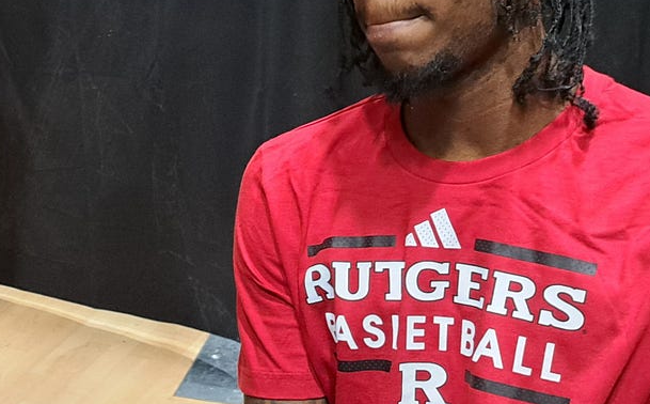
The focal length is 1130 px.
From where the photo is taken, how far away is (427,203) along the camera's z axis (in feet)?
3.75

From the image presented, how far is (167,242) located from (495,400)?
1.99m

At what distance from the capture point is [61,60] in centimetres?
298

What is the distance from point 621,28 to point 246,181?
1318mm

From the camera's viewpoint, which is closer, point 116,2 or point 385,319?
point 385,319

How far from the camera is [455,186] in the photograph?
1.14 meters

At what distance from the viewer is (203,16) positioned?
2777 millimetres

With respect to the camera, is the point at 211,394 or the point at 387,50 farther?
the point at 211,394

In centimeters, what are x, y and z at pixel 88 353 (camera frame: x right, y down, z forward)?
(-63, 40, 299)

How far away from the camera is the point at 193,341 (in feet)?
9.91

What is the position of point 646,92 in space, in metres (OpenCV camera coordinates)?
(0.65, -0.22, 2.38)

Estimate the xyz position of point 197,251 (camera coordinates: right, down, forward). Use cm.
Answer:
(-33, 13, 295)

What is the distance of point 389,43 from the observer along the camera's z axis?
3.56 feet

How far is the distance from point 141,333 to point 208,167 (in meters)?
0.53

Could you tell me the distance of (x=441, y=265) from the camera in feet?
3.70

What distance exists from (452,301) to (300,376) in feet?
0.64

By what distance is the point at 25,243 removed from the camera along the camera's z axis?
126 inches

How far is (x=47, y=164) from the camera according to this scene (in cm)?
308

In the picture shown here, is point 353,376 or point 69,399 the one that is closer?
point 353,376

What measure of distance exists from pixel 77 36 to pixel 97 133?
0.26 metres

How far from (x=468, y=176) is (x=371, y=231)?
109mm
